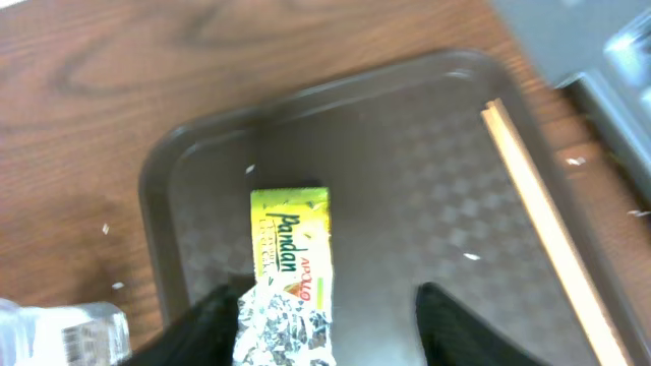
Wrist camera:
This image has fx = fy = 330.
Estimate how far from the lens the wrapper at (x=290, y=269) is. Report lengths in m.

Its depth is about 0.22m.

Looking at this frame, should the TCP go left to align with the wrapper at (x=290, y=269)?

Yes.

